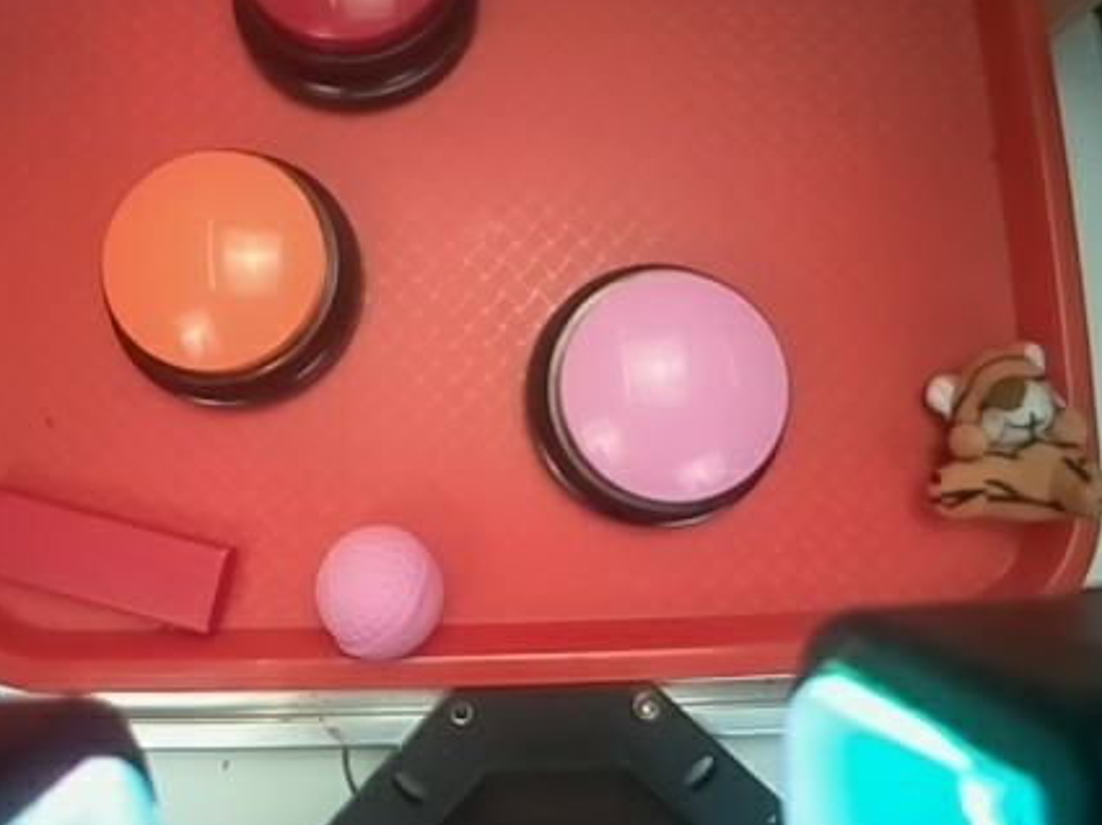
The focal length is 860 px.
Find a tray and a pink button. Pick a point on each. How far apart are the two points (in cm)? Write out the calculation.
Tray: at (875, 118), depth ≈ 30.5 cm
Pink button: at (667, 387), depth ≈ 25.8 cm
Difference across the image ≈ 13.4 cm
Depth difference = 30.5 - 25.8 = 4.7 cm
Distance = sqrt(difference across the image^2 + depth difference^2) = sqrt(13.4^2 + 4.7^2) = 14.2 cm
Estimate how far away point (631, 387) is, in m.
0.258
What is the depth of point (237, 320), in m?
0.259
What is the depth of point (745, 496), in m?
0.288
